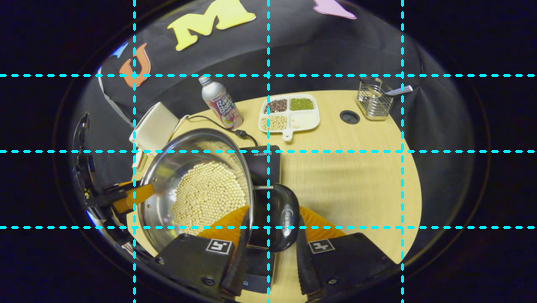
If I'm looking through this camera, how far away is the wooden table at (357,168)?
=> 21.0 cm
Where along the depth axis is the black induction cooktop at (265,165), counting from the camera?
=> 22.7 cm
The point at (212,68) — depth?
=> 39.6 cm
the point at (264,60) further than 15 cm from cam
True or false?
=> true
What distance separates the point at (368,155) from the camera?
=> 21.4 cm
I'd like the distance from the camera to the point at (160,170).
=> 21.1 cm
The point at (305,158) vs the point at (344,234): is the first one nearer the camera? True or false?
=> false
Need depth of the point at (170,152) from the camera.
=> 21.4 cm
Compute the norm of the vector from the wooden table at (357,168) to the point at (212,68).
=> 60.7 cm
